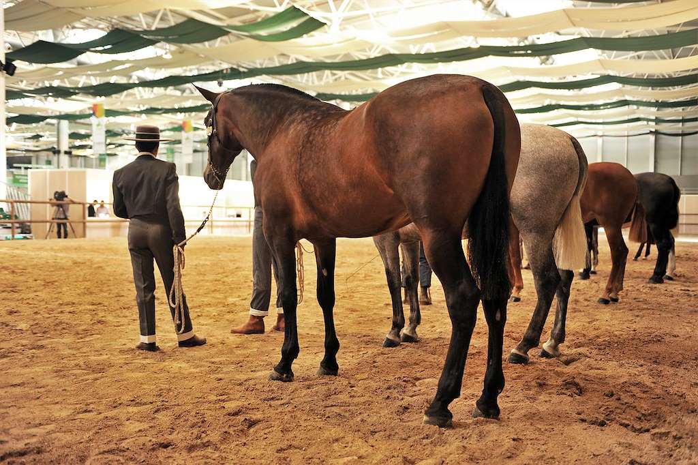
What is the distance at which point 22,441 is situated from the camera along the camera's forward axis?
231 cm

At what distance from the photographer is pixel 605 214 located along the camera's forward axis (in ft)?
21.1

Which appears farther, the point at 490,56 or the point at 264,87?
the point at 490,56

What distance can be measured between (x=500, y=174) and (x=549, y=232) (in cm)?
149

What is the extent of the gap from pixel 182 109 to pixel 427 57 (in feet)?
32.6

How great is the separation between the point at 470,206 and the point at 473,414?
1.00 m

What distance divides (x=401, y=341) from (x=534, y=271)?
1.17m

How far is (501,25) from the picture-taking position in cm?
988

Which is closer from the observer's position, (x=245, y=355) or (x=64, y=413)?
(x=64, y=413)

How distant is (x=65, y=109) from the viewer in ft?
67.1

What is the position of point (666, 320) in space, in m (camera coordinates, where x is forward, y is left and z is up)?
(5.11, -3.00, -0.83)

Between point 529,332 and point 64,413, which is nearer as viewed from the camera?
point 64,413

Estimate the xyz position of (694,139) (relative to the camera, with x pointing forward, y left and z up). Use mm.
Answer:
(26000, -16592, 4471)

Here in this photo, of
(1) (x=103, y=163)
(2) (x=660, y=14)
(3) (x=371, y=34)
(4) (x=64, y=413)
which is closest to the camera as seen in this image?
(4) (x=64, y=413)

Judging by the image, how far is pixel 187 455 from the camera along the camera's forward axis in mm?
2197

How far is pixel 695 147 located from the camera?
26094mm

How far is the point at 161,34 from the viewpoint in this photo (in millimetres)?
11000

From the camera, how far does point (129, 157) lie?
3791 centimetres

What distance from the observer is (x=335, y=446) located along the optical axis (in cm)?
228

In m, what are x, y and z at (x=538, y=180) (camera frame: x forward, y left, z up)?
(3.77, -1.32, 0.36)

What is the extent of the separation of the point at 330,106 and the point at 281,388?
169 centimetres

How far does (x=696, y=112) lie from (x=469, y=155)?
20729mm

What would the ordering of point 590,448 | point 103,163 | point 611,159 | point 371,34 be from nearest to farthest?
point 590,448, point 371,34, point 611,159, point 103,163
